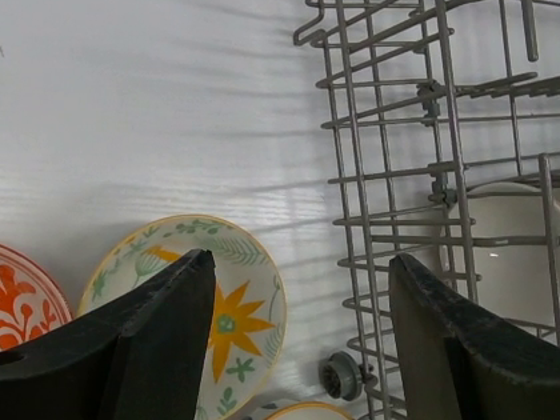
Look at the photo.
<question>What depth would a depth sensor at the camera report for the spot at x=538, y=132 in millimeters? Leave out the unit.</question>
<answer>534</answer>
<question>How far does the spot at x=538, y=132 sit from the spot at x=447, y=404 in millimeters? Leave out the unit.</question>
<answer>530</answer>
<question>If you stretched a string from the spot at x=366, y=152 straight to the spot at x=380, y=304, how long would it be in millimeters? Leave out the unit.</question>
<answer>124</answer>
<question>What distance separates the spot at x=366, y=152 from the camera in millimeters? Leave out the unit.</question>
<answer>426</answer>
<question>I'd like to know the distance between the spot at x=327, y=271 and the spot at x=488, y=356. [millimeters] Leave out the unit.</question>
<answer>332</answer>
